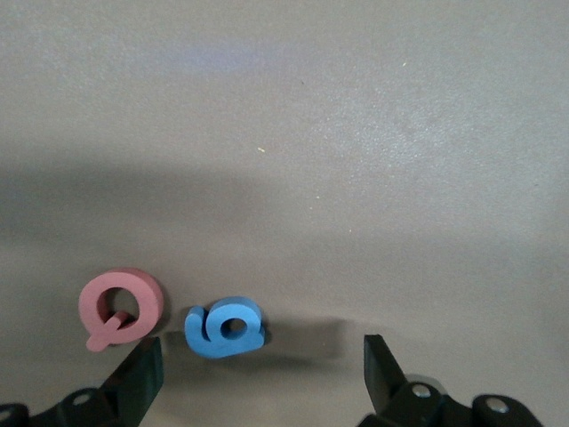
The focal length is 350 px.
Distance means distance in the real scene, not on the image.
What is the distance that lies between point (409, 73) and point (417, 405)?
0.126m

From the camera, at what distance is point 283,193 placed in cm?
15.0

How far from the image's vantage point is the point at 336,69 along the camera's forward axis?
144mm

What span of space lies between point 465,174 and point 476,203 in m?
0.015

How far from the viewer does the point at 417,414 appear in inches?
3.68

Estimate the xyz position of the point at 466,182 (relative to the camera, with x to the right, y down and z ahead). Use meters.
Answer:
(0.082, -0.015, 0.156)

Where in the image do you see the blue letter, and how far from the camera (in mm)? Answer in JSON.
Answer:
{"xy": [223, 328], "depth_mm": 152}

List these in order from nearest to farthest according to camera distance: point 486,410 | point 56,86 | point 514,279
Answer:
1. point 486,410
2. point 56,86
3. point 514,279

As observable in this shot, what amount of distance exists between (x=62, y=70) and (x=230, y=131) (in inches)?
2.74

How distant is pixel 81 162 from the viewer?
0.463ft

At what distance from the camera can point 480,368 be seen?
172 mm

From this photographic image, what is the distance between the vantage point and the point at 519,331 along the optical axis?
0.170m

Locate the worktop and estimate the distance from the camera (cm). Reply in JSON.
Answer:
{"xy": [356, 133], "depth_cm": 14.9}

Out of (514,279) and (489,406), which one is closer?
(489,406)

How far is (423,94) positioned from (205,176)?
3.95 inches

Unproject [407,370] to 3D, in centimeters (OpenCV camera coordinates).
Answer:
(6.0, 7.7, 16.9)

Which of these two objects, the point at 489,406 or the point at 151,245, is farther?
the point at 151,245

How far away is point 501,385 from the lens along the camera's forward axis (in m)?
0.174

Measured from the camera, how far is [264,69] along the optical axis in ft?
0.465
